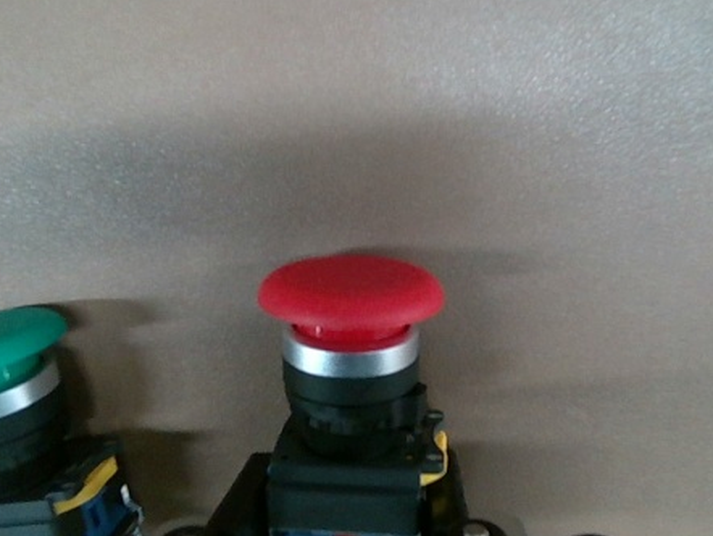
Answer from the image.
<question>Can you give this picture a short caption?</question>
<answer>Two mushroom-head push buttons, one red and one green, in front of a plain greyish-brown surface.</answer>
<question>closer one? the point at (x=73, y=365) / the red button at (x=352, y=288)</question>
<answer>The red button at (x=352, y=288)</answer>
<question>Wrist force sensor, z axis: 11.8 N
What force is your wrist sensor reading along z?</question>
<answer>My wrist sensor reads 11.8 N along z.</answer>
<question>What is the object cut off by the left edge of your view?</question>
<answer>It's a green push button with a silver collar and a black body.</answer>
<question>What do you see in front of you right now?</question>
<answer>I see a red mushroom-head push button with a silver collar and black body, and part of a similar green one, against a plain greyish-brown surface.</answer>
